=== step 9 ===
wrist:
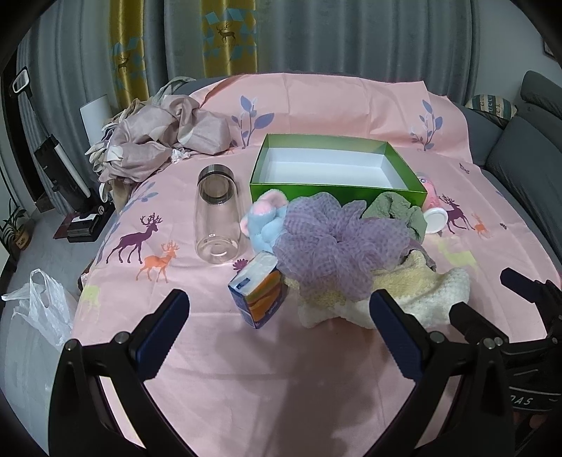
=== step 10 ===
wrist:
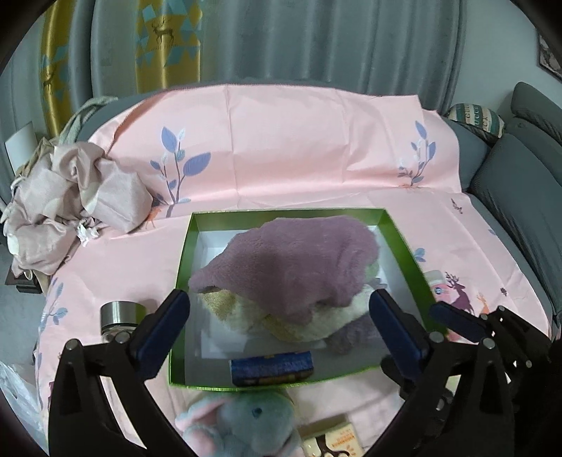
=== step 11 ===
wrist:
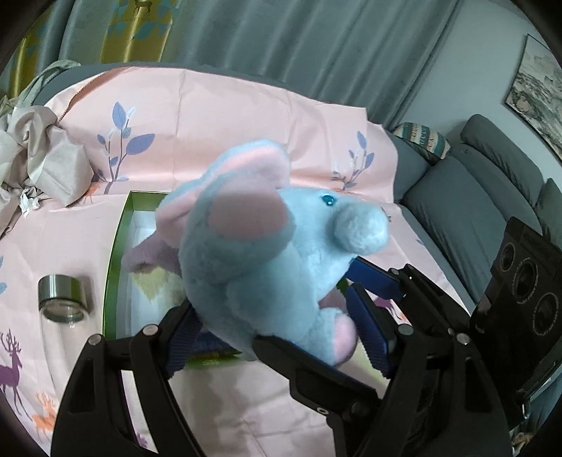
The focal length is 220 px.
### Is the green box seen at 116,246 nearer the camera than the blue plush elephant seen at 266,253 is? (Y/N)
N

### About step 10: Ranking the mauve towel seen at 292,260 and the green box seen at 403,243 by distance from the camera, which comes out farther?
Looks like the green box.

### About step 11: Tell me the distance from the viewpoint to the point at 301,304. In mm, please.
80 millimeters or so.

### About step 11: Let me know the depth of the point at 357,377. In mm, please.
The depth is 237 millimeters.

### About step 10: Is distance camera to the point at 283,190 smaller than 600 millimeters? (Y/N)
Y

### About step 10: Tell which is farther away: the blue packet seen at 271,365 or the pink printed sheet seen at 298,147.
The pink printed sheet, by depth.

